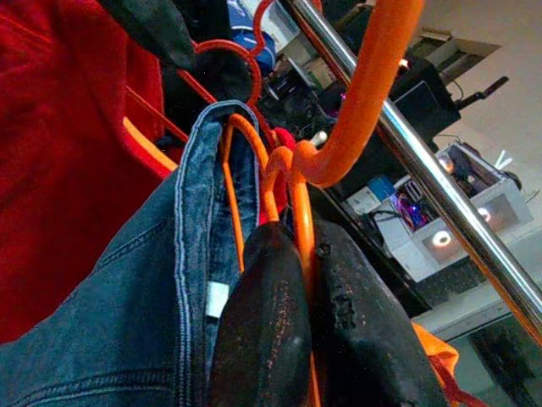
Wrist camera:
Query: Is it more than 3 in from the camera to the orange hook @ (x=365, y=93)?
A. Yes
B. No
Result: B
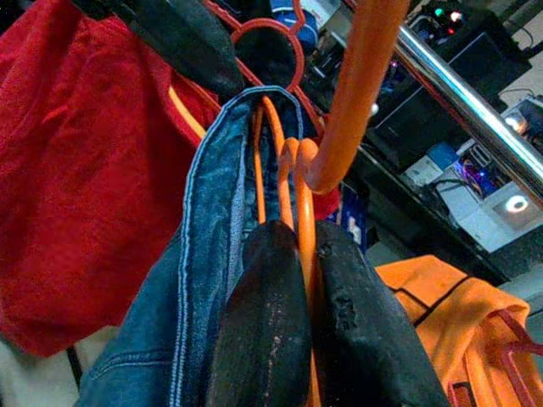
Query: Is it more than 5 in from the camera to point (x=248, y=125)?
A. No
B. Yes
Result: B
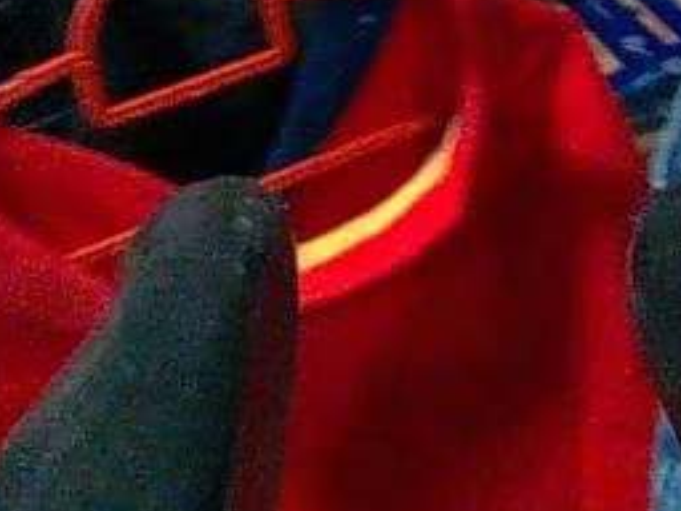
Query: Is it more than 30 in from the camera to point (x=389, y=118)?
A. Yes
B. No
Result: B
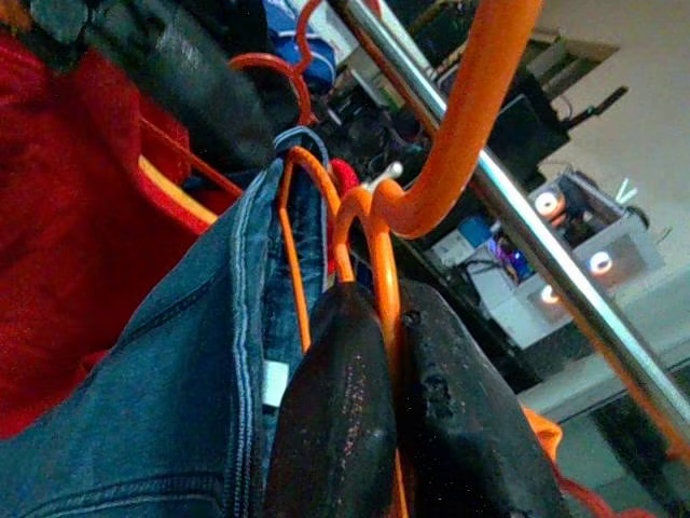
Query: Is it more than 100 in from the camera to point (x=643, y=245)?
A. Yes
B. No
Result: B
